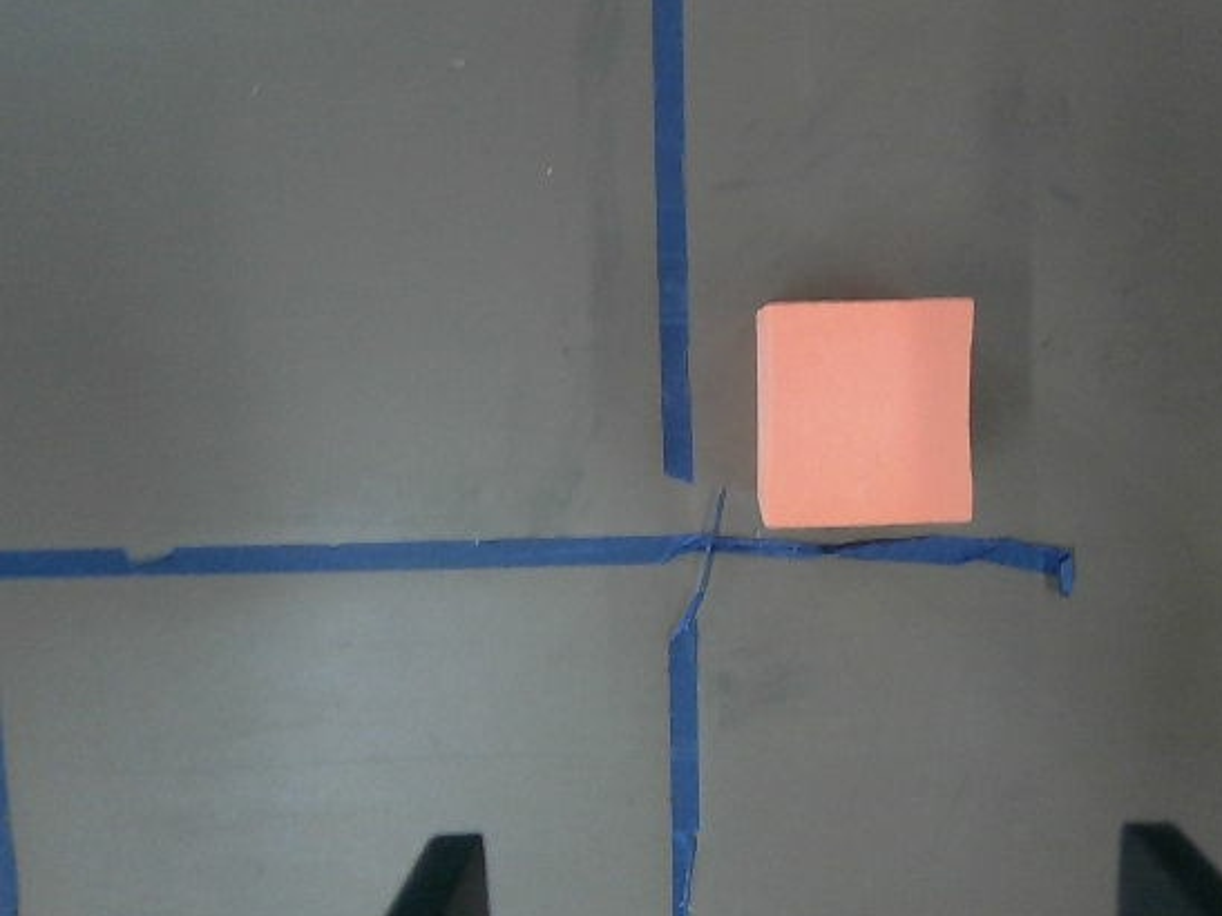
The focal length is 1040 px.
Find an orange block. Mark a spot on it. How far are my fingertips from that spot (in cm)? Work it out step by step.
Where the fingertips would meet: at (796, 853), depth: about 16.0 cm
Orange block: at (865, 436), depth: about 28.9 cm
Forward = object depth - fingertip depth = 28.9 - 16.0 = 12.9 cm
Right of the fingertips: about 2.9 cm
Down from the fingertips: about -7.0 cm
Distance = sqrt(forward^2 + right^2 + down^2) = sqrt(12.9^2 + 2.9^2 + (-7.0)^2) = 15.0 cm
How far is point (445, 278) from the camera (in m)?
0.341
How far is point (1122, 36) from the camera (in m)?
0.332
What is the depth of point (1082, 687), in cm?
36.2
